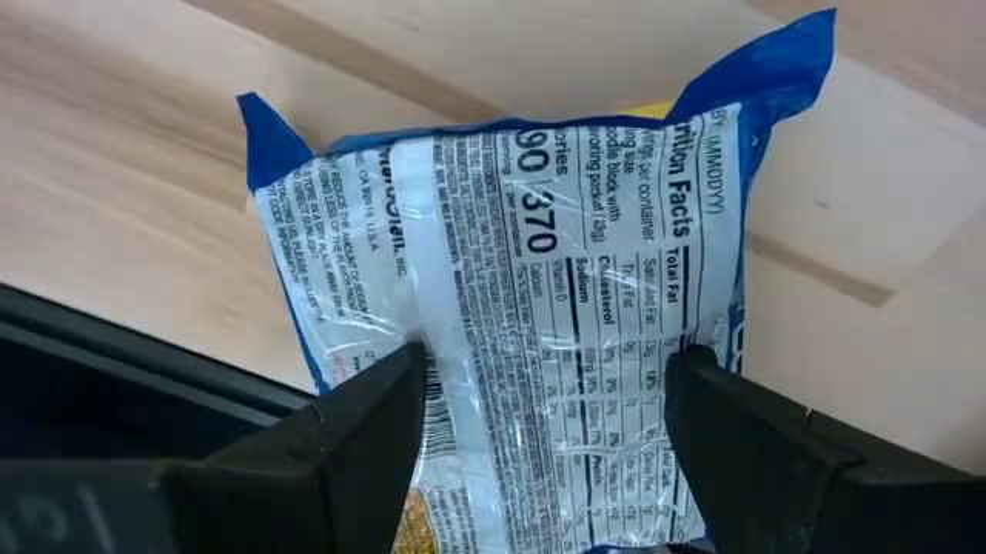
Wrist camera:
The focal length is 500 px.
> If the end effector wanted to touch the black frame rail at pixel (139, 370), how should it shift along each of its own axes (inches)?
left by 4.8 inches, down by 0.9 inches, forward by 1.5 inches
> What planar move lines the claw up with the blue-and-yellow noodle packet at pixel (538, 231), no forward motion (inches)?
left by 0.1 inches, up by 1.3 inches
